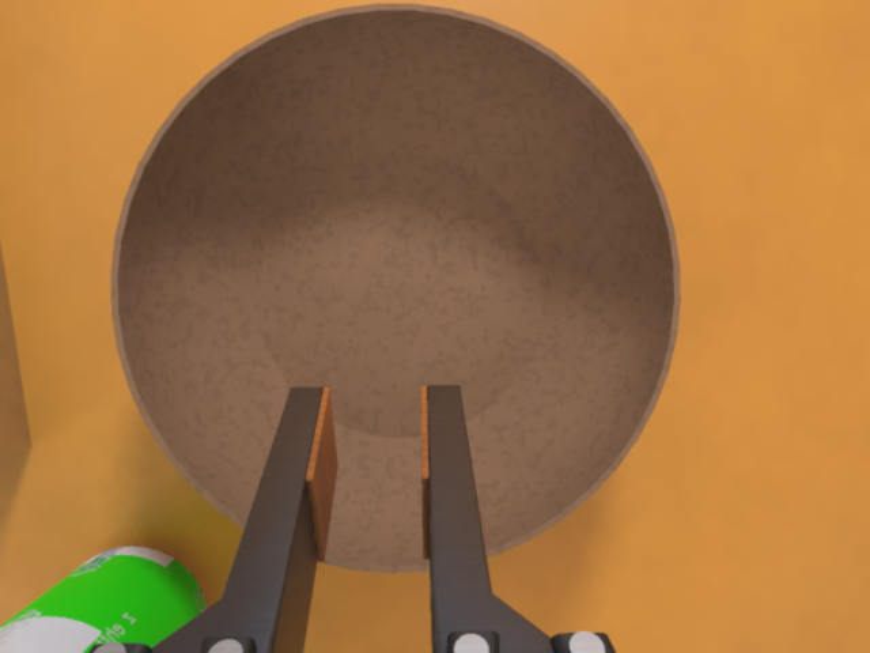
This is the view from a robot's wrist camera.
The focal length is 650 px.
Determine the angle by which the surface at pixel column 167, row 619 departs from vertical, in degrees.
0 deg
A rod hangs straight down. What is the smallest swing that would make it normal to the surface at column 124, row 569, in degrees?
90 deg
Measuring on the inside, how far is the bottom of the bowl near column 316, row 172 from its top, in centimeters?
4.5 cm
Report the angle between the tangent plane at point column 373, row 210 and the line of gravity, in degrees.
90 deg
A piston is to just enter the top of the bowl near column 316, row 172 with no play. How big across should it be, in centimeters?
16.1 cm
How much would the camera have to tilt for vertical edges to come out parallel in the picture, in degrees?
87 deg
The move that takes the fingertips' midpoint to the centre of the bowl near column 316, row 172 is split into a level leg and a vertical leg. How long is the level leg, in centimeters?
3.3 cm
